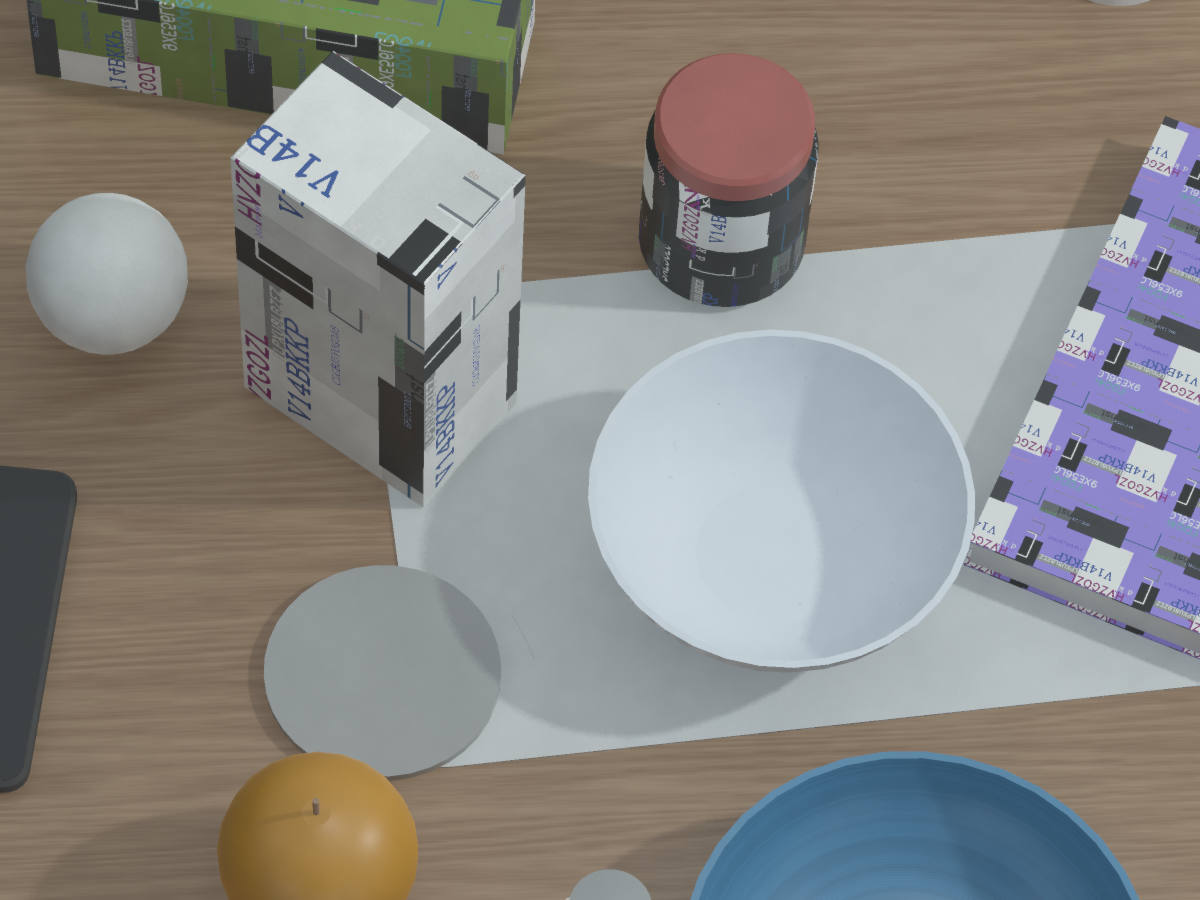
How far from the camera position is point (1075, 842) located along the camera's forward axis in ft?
5.771

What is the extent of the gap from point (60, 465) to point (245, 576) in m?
0.093

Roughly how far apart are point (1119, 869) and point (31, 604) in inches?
17.60

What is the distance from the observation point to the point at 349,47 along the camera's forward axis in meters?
1.904

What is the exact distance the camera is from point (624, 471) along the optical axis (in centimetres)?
184.1

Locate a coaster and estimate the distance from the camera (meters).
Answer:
(383,670), 1.822 meters

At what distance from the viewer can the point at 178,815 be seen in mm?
1792

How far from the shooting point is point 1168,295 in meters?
1.905

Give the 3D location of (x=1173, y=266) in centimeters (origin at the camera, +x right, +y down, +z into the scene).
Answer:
(24.1, -7.7, 191.2)

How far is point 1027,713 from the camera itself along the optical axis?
182.8cm

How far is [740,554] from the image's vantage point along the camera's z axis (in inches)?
73.01

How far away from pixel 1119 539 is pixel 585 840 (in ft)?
0.827

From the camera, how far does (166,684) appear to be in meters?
1.821

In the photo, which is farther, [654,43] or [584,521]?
[654,43]

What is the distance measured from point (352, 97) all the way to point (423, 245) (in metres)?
0.073

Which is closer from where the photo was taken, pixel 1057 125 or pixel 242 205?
pixel 242 205

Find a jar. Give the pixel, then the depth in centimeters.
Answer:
[728, 180], 183.6 centimeters

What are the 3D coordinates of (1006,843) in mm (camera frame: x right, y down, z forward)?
(159, 154, 1776)
